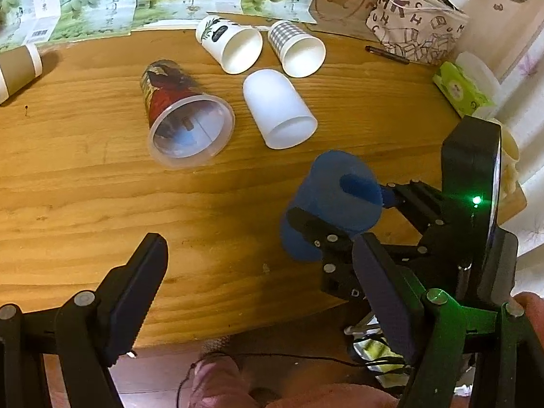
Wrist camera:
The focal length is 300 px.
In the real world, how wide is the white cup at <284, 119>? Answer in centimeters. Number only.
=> 6
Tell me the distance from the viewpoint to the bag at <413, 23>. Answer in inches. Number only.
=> 20
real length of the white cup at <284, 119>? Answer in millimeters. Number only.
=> 102
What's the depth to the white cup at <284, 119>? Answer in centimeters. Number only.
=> 31
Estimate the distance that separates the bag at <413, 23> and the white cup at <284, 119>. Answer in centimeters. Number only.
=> 43
